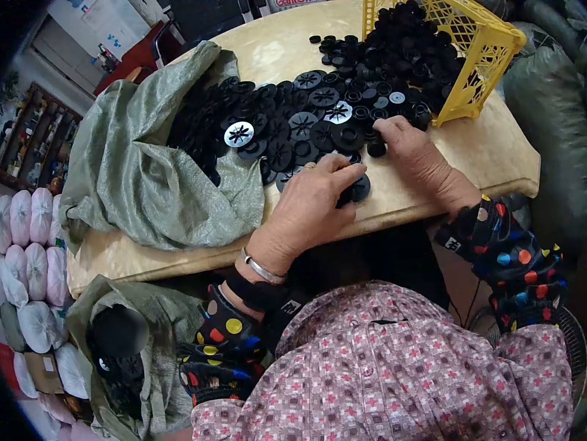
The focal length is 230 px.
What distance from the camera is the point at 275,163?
13.54 inches

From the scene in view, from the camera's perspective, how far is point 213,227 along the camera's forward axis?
347 mm

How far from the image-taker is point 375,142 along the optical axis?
12.34 inches

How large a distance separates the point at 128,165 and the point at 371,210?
0.550 metres

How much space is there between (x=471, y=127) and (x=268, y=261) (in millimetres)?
417

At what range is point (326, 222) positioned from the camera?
0.233 metres

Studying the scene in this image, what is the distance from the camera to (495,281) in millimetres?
193

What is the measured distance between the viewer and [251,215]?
0.334 meters

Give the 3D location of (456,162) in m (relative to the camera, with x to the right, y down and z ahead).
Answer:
(0.261, -0.098, 0.289)

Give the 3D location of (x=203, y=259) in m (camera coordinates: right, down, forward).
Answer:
(-0.159, 0.066, 0.369)

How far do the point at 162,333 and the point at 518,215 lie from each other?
4.070 feet

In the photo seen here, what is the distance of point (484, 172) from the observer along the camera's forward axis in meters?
0.273

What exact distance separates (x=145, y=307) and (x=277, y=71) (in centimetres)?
53.5

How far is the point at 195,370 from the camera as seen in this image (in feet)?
0.645

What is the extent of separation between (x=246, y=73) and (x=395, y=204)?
0.451 meters

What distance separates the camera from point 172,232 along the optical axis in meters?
0.340

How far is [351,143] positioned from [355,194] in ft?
0.268

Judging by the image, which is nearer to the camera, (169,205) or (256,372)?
(256,372)

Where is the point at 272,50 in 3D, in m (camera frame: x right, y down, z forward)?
(-0.064, -0.425, 0.451)
